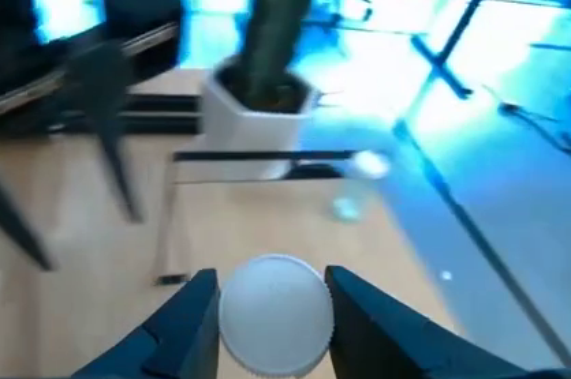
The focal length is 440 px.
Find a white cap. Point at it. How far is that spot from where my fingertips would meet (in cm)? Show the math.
Where the fingertips would meet: at (276, 286), depth ≈ 10.9 cm
White cap: at (276, 304), depth ≈ 9.5 cm
Forward = object depth - fingertip depth = 9.5 - 10.9 = -1.4 cm
Right of the fingertips ≈ -0.1 cm
Down from the fingertips ≈ 0.2 cm
Distance = sqrt(forward^2 + right^2 + down^2) = sqrt((-1.4)^2 + (-0.1)^2 + 0.2^2) = 1.4 cm
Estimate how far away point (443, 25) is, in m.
3.31
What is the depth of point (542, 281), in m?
1.78
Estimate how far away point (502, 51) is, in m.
3.32
